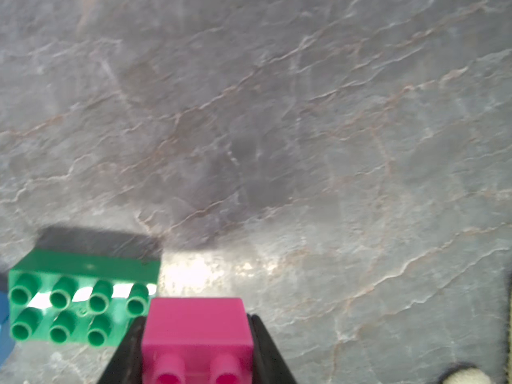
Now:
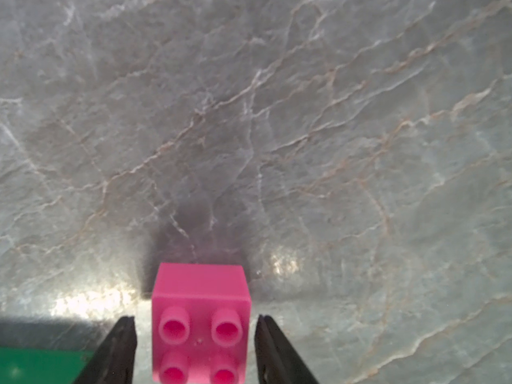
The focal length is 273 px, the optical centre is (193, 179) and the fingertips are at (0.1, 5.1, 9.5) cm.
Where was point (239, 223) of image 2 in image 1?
[279, 156]
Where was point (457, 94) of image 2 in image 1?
[445, 69]
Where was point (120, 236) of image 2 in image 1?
[184, 160]
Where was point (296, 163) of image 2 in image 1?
[326, 111]
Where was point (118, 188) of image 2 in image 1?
[188, 121]
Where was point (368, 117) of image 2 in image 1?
[381, 80]
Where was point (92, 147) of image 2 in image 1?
[171, 85]
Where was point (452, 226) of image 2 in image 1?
[435, 170]
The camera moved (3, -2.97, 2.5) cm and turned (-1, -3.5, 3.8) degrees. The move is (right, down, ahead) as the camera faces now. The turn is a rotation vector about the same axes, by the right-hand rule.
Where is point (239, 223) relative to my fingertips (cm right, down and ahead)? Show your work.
Same point in image 1: (279, 156)
Lens distortion: small
Corrected for the turn = (279, 156) rotated by (1, 3.5, -3.8) degrees = (296, 144)
Disparity in y = 144 − 223 = -79 px
Pixels from centre = 144 − 179 = -35 px
Depth = (focal length × move down − pixels from centre × move ahead) / disparity = (273 × (-2.97) − (-35) × 2.5) / (-79) = (-810.81 − (-87.5)) / (-79) = -723.31 / (-79) = 9.2 cm
Right of the camera = (x − centre x) × depth / focal length = (239 − 193) × 9.2 / 273 = 1.6 cm
Down from the camera = (y − centre y) × depth / focal length = (223 − 179) × 9.2 / 273 = 1.5 cm
From the fingertips = (right, down, depth) − fingertips = (1.6, 1.5, 9.2) − (0.1, 5.1, 9.5) = (1.5, -3.6, -0.3) cm
Would the fingertips close on that exact spot? no
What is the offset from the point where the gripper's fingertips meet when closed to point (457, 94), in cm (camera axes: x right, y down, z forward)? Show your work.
Same point in image 1: (445, 69)
Lens distortion: small, but non-square pixels can throw off triangulation
Depth by eye ≈ 8.8 cm
Right of the camera ≈ 8.6 cm
Down from the camera ≈ -2.6 cm
From the fingertips = (right, down, depth) − fingertips = (8.6, -2.6, 8.8) − (0.1, 5.1, 9.5) = (8.5, -7.7, -0.7) cm
Would the fingertips close on that exact spot? no
